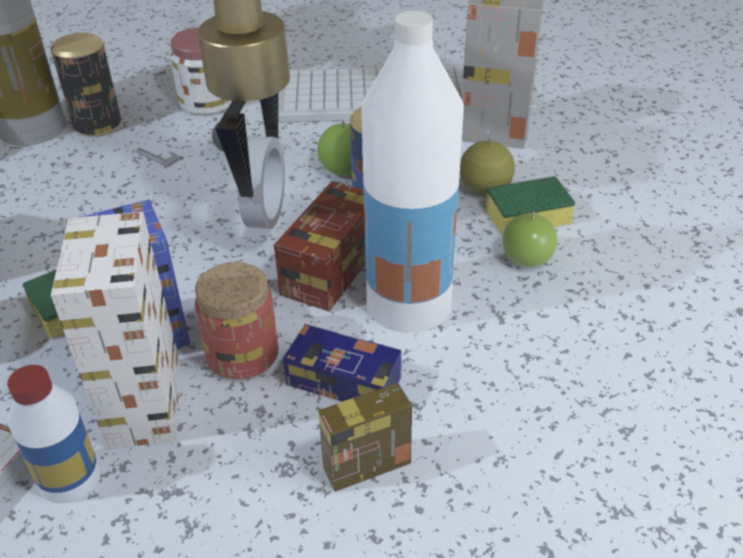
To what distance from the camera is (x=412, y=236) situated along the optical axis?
2.507 ft

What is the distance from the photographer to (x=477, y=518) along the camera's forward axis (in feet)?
2.244

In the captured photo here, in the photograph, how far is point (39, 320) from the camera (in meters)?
0.864

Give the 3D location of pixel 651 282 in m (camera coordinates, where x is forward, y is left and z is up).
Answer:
(0.897, -0.299, -0.003)

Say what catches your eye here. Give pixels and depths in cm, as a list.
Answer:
- box [323,247]: 83.8 cm

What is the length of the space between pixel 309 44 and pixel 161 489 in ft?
2.753

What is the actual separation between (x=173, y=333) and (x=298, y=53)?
0.644 meters

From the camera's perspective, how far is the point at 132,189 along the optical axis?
3.421 feet

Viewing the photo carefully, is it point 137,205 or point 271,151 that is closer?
point 137,205

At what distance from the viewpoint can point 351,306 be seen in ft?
2.875

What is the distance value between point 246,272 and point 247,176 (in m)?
0.106

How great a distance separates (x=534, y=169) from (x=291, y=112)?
0.341 metres

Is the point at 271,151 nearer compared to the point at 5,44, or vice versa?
the point at 271,151

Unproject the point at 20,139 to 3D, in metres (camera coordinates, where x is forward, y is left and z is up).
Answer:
(1.116, 0.466, 0.186)

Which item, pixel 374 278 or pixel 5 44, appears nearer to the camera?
pixel 374 278

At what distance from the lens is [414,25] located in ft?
2.178

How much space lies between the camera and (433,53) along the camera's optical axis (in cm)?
68.7

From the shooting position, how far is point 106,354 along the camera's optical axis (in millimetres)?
667
